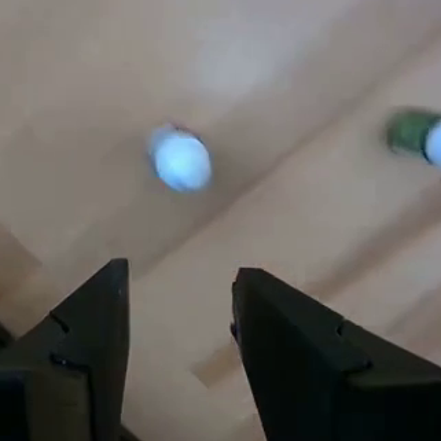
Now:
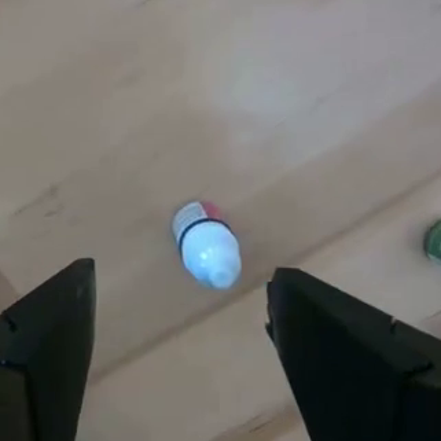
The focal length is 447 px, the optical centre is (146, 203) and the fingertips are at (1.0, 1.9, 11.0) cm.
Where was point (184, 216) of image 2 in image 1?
[156, 135]
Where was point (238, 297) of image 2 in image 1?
[218, 212]
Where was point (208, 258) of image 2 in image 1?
[179, 163]
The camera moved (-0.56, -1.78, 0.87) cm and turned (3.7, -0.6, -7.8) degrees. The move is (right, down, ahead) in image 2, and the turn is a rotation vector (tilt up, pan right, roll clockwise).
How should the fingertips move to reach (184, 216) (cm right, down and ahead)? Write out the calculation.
Match in image 1: (156, 135)
Lens distortion: small
Without the rotation = (156, 135) rotated by (-3.7, 0.6, 7.8) degrees = (168, 166)
Parallax in y = 166 - 216 = -50 px
Pixels from centre = 166 - 203 = -37 px
Depth = (focal length × move down - pixels from centre × move ahead) / parallax = (447 × (-1.78) - (-37) × 0.87) / (-50) = (-795.66 - (-32.19)) / (-50) = -763.47 / (-50) = 15.3 cm
Right of the camera = (x - centre x) × depth / focal length = (184 - 146) × 15.3 / 447 = 1.3 cm
Down from the camera = (y - centre y) × depth / focal length = (216 - 203) × 15.3 / 447 = 0.4 cm
Offset = (right, down, depth) - fingertips = (1.3, 0.4, 15.3) - (1.0, 1.9, 11.0) = (0.3, -1.5, 4.3) cm
Would the fingertips close on that exact spot? no
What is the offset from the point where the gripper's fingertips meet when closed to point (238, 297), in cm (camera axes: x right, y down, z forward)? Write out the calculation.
Match in image 1: (218, 212)
Lens distortion: small
Without the rotation = (218, 212) rotated by (-3.7, 0.6, 7.8) degrees = (219, 251)
Parallax in y = 251 - 297 = -46 px
Pixels from centre = 251 - 203 = 48 px
Depth = (focal length × move down - pixels from centre × move ahead) / parallax = (447 × (-1.78) - 48 × 0.87) / (-46) = (-795.66 - 41.76) / (-46) = -837.42 / (-46) = 18.2 cm
Right of the camera = (x - centre x) × depth / focal length = (238 - 146) × 18.2 / 447 = 3.7 cm
Down from the camera = (y - centre y) × depth / focal length = (297 - 203) × 18.2 / 447 = 3.8 cm
Offset = (right, down, depth) - fingertips = (3.7, 3.8, 18.2) - (1.0, 1.9, 11.0) = (2.7, 1.9, 7.2) cm
Would the fingertips close on that exact spot? no
